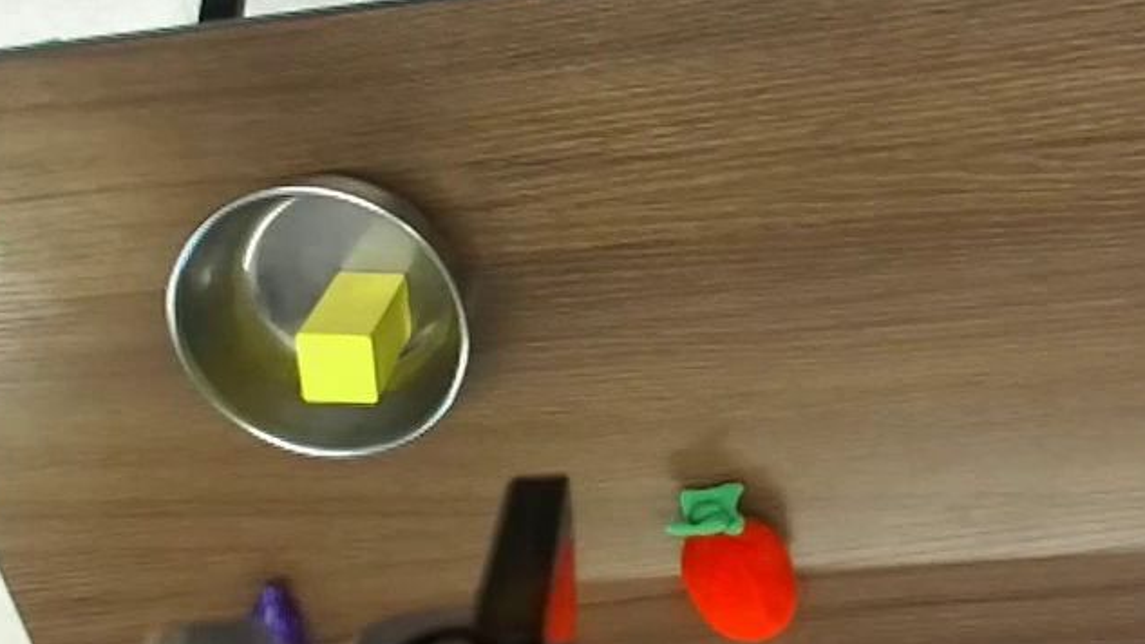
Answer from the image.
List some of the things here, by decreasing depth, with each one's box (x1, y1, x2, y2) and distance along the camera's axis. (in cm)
red object: [680, 517, 798, 644]; 58.1 cm
silver metal bowl: [166, 175, 468, 458]; 56.6 cm
yellow plastic object: [295, 271, 411, 405]; 52.2 cm

